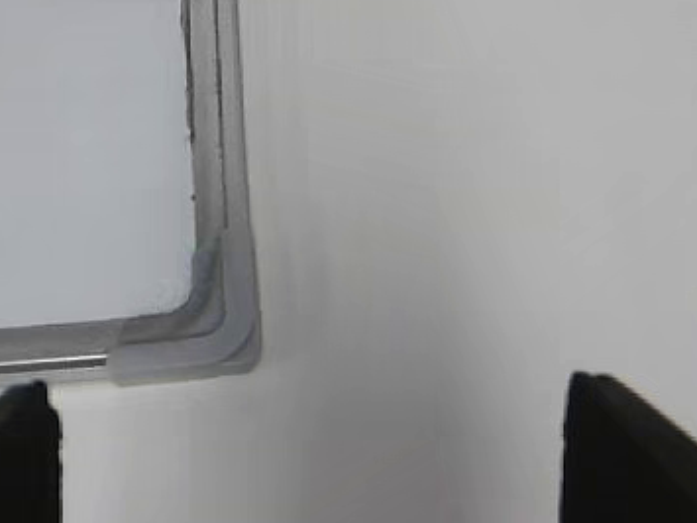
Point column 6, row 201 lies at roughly 32.2 cm from the camera.
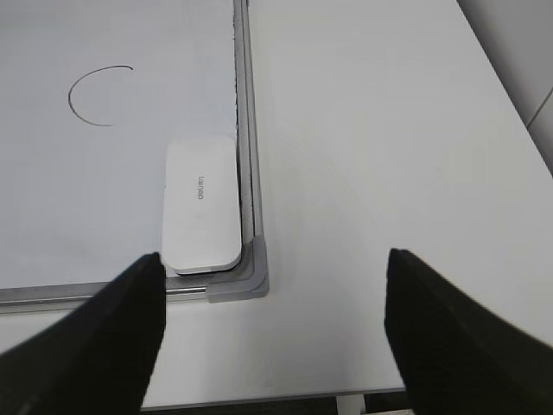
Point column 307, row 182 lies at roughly 39.0 cm from the camera.
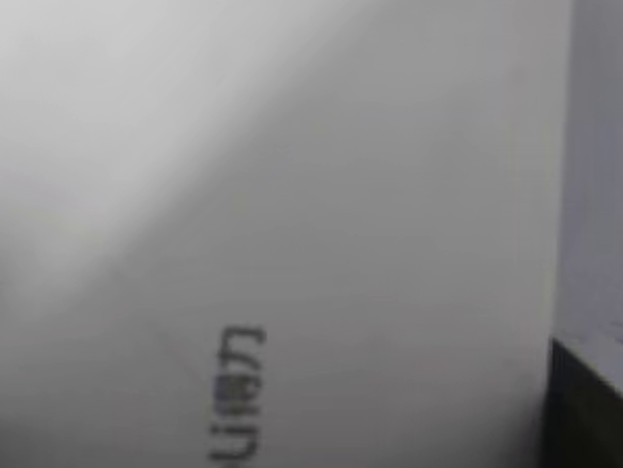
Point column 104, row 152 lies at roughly 9.6 cm from the camera.
